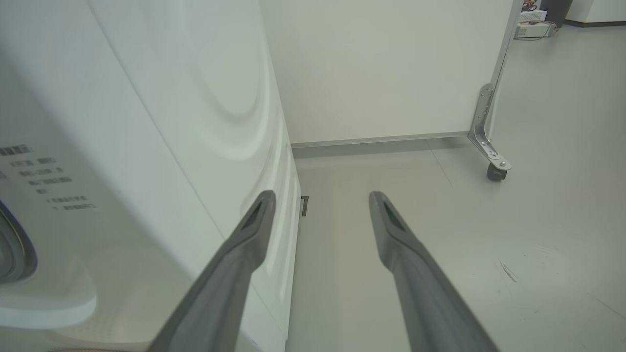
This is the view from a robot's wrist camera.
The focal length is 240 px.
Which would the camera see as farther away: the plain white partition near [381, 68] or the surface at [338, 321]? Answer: The plain white partition near [381, 68].
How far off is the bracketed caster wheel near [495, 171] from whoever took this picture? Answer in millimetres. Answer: 681 mm.
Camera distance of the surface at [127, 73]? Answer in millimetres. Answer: 143 mm.
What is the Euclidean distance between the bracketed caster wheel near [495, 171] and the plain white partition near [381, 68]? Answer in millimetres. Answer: 454 mm.
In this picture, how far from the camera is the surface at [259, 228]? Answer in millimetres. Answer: 86 mm.
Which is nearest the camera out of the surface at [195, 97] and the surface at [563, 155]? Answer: The surface at [195, 97].
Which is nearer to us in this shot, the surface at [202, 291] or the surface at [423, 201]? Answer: The surface at [202, 291].
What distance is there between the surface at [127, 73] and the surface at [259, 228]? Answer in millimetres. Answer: 140 mm.
